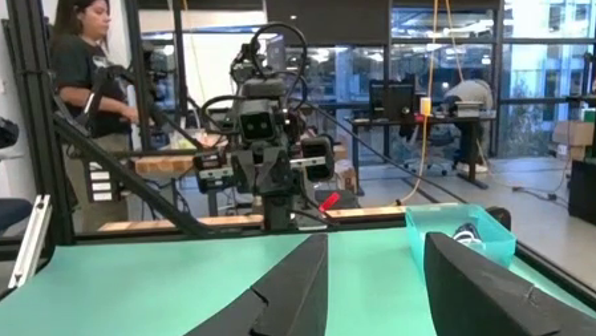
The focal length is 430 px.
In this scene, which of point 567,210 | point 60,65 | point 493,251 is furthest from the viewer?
point 567,210

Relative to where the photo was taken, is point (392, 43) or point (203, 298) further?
point (392, 43)

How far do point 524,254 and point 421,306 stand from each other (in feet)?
0.658

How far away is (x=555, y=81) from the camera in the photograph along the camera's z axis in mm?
4592

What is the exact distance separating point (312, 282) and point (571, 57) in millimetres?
5600

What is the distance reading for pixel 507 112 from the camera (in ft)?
15.177

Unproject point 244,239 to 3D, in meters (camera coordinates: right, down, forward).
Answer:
(-0.086, 0.121, 0.734)

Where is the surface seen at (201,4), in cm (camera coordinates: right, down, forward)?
(-83.9, -143.9, 395.9)

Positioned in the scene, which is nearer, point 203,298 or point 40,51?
point 203,298

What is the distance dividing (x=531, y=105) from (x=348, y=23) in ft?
7.602

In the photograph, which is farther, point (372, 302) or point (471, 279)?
point (372, 302)

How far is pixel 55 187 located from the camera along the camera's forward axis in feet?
2.348

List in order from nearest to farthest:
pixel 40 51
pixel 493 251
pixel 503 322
pixel 503 322 < pixel 493 251 < pixel 40 51

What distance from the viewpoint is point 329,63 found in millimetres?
4116

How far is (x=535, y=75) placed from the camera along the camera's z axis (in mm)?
4590

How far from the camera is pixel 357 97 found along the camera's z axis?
4181 mm

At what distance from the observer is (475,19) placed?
4.336m

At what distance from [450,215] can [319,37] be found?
11.987 ft

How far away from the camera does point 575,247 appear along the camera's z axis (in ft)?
8.533

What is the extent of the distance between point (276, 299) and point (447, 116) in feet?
13.235

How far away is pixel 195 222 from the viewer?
2.443 ft

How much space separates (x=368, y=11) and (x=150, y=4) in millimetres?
1928

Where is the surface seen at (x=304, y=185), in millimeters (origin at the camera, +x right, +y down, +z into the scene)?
(12, 25, 633)
